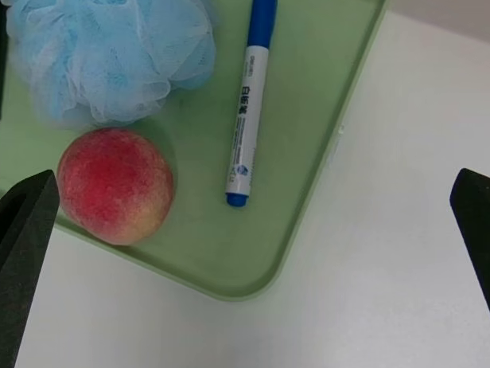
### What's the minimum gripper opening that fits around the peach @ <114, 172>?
about 73 mm

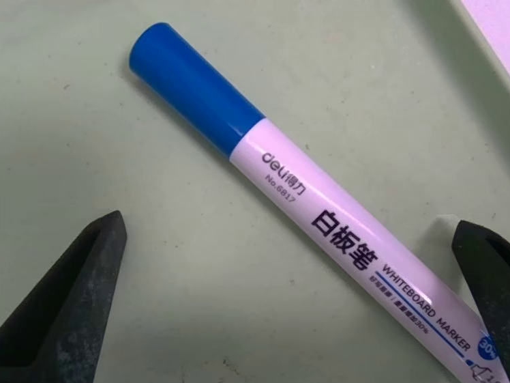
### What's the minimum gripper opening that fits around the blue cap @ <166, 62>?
about 15 mm

